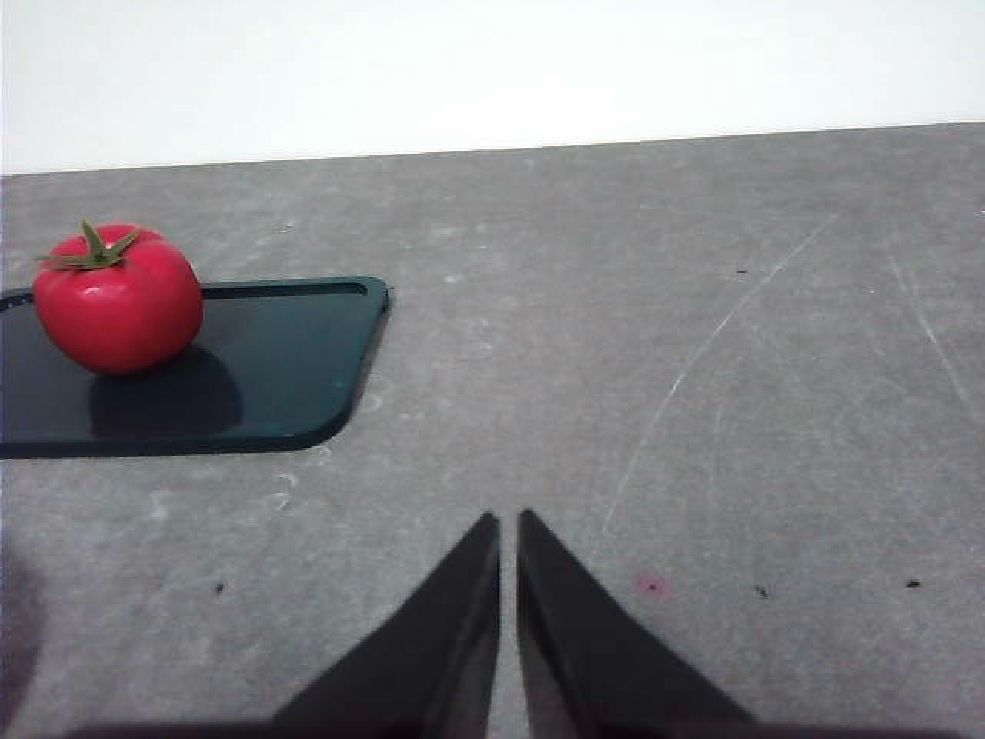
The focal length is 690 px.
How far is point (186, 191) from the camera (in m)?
0.626
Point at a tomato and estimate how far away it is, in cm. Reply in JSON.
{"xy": [117, 293], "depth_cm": 34.0}
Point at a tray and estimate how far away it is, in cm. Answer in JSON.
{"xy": [268, 376], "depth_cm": 36.5}
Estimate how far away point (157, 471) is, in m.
0.314
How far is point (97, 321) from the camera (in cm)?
33.9
